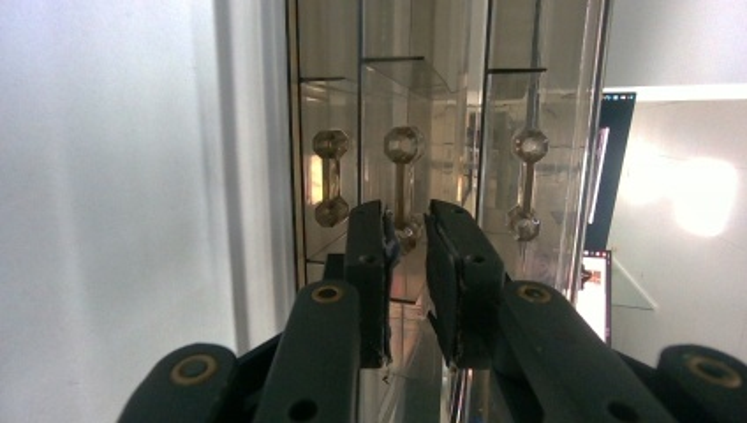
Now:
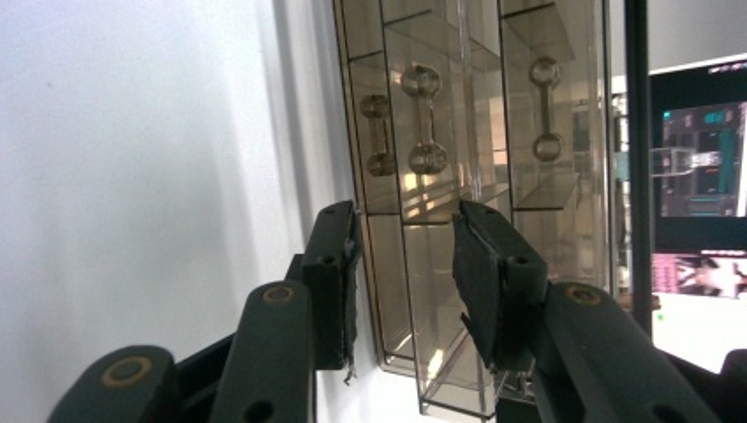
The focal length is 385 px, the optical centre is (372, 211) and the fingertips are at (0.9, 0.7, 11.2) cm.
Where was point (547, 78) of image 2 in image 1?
[533, 152]
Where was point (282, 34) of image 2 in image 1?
[223, 44]
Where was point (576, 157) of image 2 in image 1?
[548, 235]
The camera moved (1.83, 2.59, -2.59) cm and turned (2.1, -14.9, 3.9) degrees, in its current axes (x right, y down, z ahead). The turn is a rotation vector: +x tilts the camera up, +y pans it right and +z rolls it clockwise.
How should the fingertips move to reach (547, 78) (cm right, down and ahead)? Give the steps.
Same point in image 1: (533, 152)
Lens distortion: small
With the camera's turn undone = (533, 152) rotated by (-2.1, 14.9, -3.9) degrees = (662, 142)
Parallax in x = 662 - 547 = 115 px
Pixels from centre = 662 - 372 = 290 px
Depth = (focal length * move right - pixels from centre * move ahead) / parallax = (385 * 1.83 - 290 * (-2.59)) / 115 = (704.55 - (-751.1)) / 115 = 1455.65 / 115 = 12.7 cm
Right of the camera = (x - centre x) * depth / focal length = (547 - 372) * 12.7 / 385 = 5.8 cm
Down from the camera = (y - centre y) * depth / focal length = (78 - 211) * 12.7 / 385 = -4.4 cm
Offset = (right, down, depth) - fingertips = (5.8, -4.4, 12.7) - (0.9, 0.7, 11.2) = (4.9, -5.1, 1.5) cm
Between the fingers? no
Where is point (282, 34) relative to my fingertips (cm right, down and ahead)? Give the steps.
Same point in image 1: (223, 44)
Lens distortion: small
With the camera's turn undone = (223, 44) rotated by (-2.1, 14.9, -3.9) degrees = (322, 77)
Parallax in y = 77 - 34 = 43 px
Pixels from centre = 77 - 211 = -134 px
Depth = (focal length * move down - pixels from centre * move ahead) / parallax = (385 * 2.59 - (-134) * (-2.59)) / 43 = (997.15 - 347.06) / 43 = 650.09 / 43 = 15.1 cm
Right of the camera = (x - centre x) * depth / focal length = (282 - 372) * 15.1 / 385 = -3.5 cm
Down from the camera = (y - centre y) * depth / focal length = (34 - 211) * 15.1 / 385 = -6.9 cm
Offset = (right, down, depth) - fingertips = (-3.5, -6.9, 15.1) - (0.9, 0.7, 11.2) = (-4.4, -7.6, 3.9) cm
Between the fingers? no
